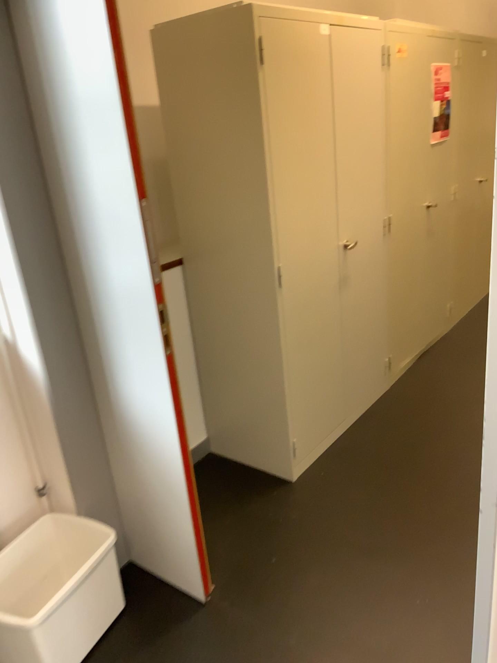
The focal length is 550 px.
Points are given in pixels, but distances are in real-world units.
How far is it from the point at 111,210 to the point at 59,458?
882 millimetres

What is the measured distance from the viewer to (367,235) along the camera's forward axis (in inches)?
109

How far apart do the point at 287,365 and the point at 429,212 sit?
1719 millimetres

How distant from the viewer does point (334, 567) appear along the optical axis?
78.5 inches

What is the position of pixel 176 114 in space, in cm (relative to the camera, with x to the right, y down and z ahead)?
(-28, -82, 215)

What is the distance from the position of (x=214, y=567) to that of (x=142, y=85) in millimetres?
1861

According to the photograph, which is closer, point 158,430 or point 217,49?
point 158,430

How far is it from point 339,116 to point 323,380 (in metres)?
1.18

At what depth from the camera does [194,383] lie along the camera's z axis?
261 centimetres

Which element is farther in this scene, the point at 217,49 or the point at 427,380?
the point at 427,380

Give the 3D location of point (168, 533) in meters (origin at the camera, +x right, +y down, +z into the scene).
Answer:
(-0.26, 0.70, 1.85)

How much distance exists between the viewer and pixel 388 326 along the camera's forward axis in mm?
3160

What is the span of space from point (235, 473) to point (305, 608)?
0.83m

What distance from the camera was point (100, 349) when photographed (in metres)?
1.74

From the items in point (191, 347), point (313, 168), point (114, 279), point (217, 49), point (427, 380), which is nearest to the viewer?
point (114, 279)

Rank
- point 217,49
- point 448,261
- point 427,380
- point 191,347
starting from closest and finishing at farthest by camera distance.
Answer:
point 217,49
point 191,347
point 427,380
point 448,261

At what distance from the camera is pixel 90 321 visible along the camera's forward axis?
1.71 meters

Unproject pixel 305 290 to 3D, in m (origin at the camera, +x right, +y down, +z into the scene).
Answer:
(0.25, -0.14, 2.34)

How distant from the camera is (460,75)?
361 cm

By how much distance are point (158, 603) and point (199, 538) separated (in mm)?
253

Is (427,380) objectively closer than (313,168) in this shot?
No

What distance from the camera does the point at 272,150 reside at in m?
2.09

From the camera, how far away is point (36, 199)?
1.61 metres
